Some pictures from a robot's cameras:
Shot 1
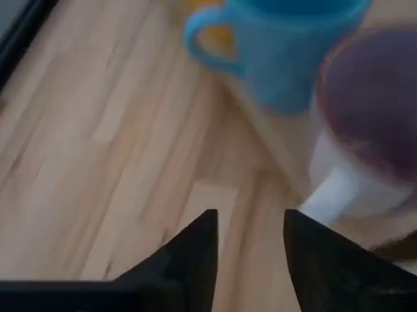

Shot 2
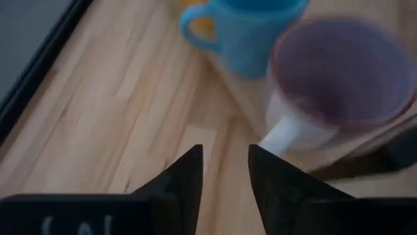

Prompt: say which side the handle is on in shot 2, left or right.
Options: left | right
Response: right

